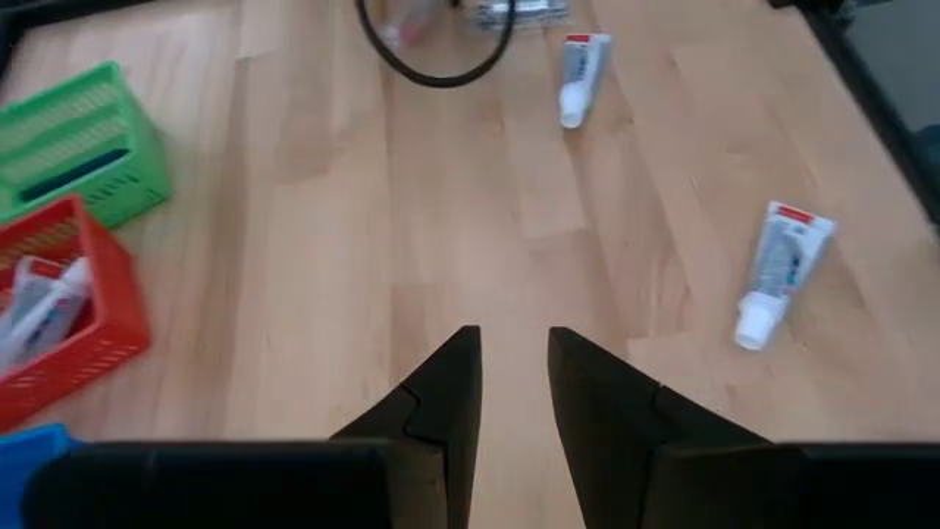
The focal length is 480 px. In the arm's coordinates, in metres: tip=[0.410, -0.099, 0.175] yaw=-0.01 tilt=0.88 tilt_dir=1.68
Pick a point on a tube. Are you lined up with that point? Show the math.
Tube: pixel (798, 232)
Where the gripper would land, going straight down: (538, 461)
Error right in the picture ≈ 0.165 m
Error up in the picture ≈ 0.124 m
Picture right, in the arm's axes = (cos(yaw), sin(yaw)) = (cos(-0.01), sin(-0.01)) = (1.000, -0.010)
Picture up, in the arm's axes = (-sin(yaw), cos(yaw)) = (0.010, 1.000)
Move = error right * picture right + error up * picture up = 0.165 * (1.000, -0.010) + 0.124 * (0.010, 1.000) = (0.166, 0.122) m
Goal = tip + move = (0.410, -0.099) + (0.166, 0.122) = (0.576, 0.023) m
Length of the move = sqrt(0.166^2 + 0.122^2) = 0.206 m
Lined up (within 0.02 m)? 0.206 >= 0.02, so no
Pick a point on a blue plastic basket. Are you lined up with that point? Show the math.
Blue plastic basket: pixel (31, 447)
Where the gripper would land, going straight down: (538, 461)
Error right in the picture ≈ -0.273 m
Error up in the picture ≈ 0.006 m
Picture right, in the arm's axes = (cos(yaw), sin(yaw)) = (cos(-0.01), sin(-0.01)) = (1.000, -0.010)
Picture up, in the arm's axes = (-sin(yaw), cos(yaw)) = (0.010, 1.000)
Move = error right * picture right + error up * picture up = -0.273 * (1.000, -0.010) + 0.006 * (0.010, 1.000) = (-0.273, 0.009) m
Goal = tip + move = (0.410, -0.099) + (-0.273, 0.009) = (0.137, -0.090) m
Length of the move = sqrt((-0.273)^2 + 0.009^2) = 0.273 m
Lined up (within 0.02 m)? 0.273 >= 0.02, so no
